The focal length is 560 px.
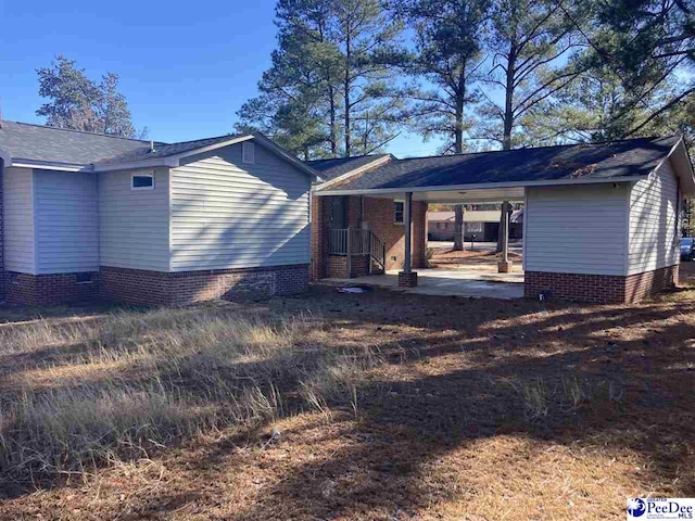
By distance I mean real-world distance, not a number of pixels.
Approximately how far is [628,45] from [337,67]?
56.4 ft

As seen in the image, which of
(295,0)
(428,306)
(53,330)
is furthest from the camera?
(295,0)

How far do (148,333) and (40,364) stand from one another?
1948 millimetres

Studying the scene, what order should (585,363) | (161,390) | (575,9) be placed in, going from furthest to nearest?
1. (575,9)
2. (585,363)
3. (161,390)

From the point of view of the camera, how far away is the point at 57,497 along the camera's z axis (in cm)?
361

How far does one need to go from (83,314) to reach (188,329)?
129 inches

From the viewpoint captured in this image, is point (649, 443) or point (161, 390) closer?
point (649, 443)

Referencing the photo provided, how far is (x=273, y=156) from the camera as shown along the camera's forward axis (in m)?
13.9

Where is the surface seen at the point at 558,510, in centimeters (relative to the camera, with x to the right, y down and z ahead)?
(132, 156, 347)

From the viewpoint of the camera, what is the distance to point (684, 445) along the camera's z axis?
176 inches

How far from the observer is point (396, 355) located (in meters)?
7.58

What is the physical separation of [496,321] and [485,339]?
167 centimetres

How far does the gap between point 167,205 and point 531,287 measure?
27.5ft

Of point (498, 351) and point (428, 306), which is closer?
point (498, 351)

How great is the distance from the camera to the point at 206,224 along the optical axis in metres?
12.4

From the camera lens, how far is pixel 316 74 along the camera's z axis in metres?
29.5

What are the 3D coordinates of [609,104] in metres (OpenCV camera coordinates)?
(11.22, -6.67, 23.78)

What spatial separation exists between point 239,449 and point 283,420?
714 millimetres

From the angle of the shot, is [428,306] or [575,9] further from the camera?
[575,9]

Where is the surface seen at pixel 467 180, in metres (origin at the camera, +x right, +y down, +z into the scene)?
(3.07, -2.04, 14.23)

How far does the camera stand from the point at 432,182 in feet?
48.9

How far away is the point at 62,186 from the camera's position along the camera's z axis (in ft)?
40.5

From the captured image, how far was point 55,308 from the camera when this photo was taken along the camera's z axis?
11555 mm
